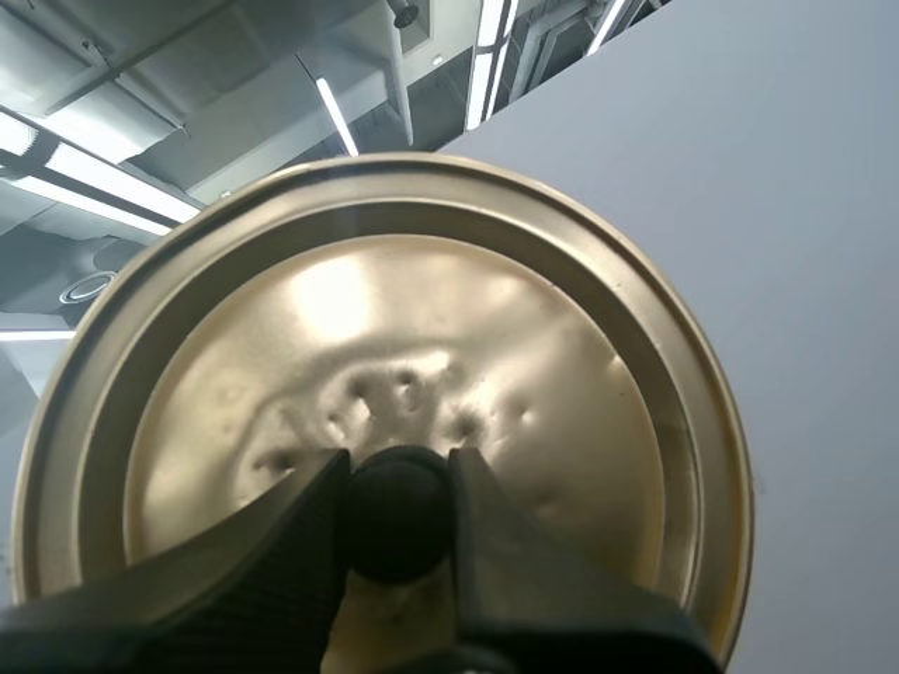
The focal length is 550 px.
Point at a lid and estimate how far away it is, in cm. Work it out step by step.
Location: (367, 305)
Endpoints: (65, 363), (738, 421)
Size in the image = √((738 − 65)² + (421 − 363)²) = 675 px
Real size ≈ 16.4 cm
Depth = focal length × real size / size in the image = 550 × 16.4 / 675 = 13.4 cm
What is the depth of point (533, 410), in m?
0.14
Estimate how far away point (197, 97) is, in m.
2.18
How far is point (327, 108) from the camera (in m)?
2.60
